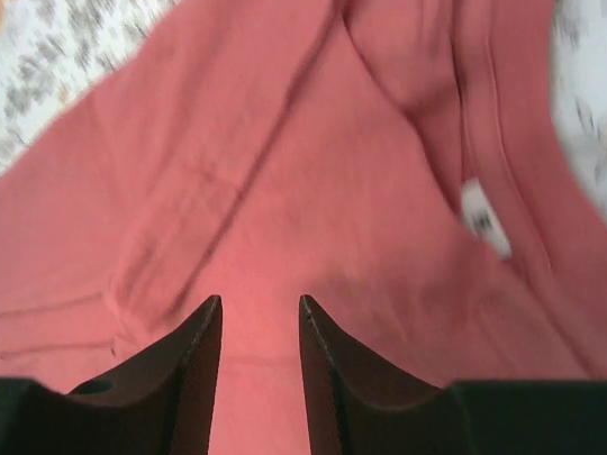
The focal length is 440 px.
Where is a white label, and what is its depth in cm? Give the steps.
Position in the image: (481, 220)
Endpoints: (464, 186), (497, 252)
Apparent size = sqrt((497 - 464)^2 + (252 - 186)^2) = 74 px
True size ≈ 2.5 cm
Distance = focal length * true size / apparent size = 440 * 2.5 / 74 = 14.9 cm
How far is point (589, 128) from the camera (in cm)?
12.6
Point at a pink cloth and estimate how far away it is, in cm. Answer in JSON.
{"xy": [287, 144], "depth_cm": 19.0}
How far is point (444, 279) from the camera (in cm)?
15.5
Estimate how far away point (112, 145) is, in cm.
26.6
